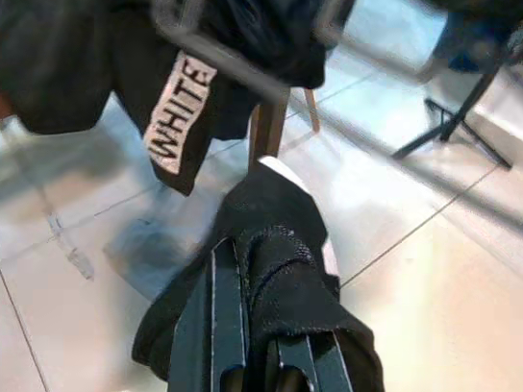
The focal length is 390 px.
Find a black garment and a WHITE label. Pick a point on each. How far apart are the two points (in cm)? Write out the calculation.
Black garment: pixel (285, 297), depth ≈ 7.6 cm
WHITE label: pixel (180, 106), depth ≈ 48.4 cm
Offset in the image plane ≈ 14.4 cm
Depth offset = 48.4 - 7.6 = 40.8 cm
Distance = √(offset in the image plane² + depth offset²) = √(14.4² + 40.8²) = 43.3 cm
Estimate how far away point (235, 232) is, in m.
0.10
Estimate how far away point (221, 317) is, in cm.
7.4
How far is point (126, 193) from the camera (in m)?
1.06
